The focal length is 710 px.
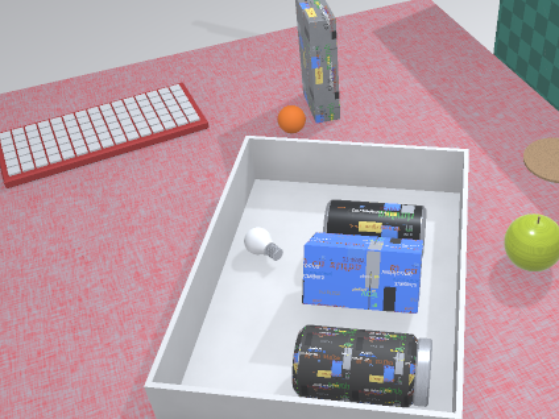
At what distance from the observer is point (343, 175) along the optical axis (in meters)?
0.982

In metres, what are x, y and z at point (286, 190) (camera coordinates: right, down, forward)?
(0.011, -0.027, 0.997)

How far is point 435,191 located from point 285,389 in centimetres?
36.4

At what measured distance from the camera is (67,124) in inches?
44.81

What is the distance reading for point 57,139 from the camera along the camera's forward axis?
1.112 metres

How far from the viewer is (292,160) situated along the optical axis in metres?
0.983

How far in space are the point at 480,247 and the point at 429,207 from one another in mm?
94

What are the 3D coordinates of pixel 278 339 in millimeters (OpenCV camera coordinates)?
(0, 146, 808)

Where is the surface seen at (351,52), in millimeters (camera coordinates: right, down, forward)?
(129, -281, 1264)

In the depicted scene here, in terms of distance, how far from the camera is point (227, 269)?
896 millimetres

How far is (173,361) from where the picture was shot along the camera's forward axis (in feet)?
2.461

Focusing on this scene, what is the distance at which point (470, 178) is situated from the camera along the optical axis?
0.983 m

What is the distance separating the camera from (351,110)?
1132 millimetres

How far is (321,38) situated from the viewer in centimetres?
101.7
